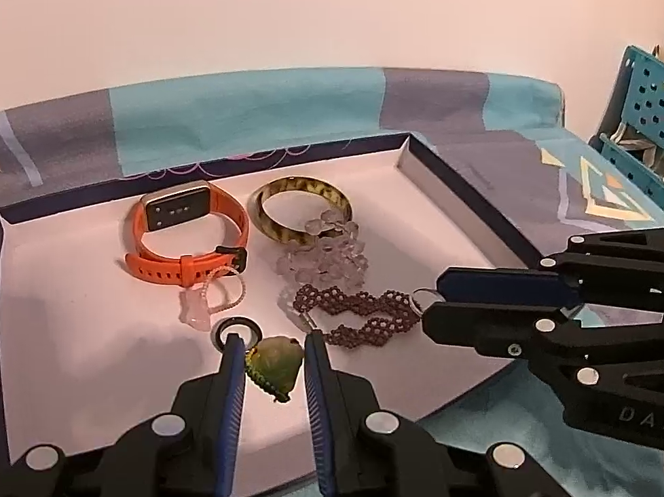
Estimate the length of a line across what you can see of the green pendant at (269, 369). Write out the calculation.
True size: about 1.8 cm
Endpoints: (263, 390), (281, 336)
Size in the image = sqrt((281 - 263)^2 + (390 - 336)^2) = 57 px
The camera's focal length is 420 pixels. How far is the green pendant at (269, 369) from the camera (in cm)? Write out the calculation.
Distance = focal length * true size / size in the image = 420 * 1.8 / 57 = 13.3 cm
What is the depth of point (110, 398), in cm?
16.5
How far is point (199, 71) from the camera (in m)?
0.318
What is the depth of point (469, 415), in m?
0.174
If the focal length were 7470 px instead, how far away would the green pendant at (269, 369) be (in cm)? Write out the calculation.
Distance = focal length * true size / size in the image = 7470 * 1.8 / 57 = 235.9 cm
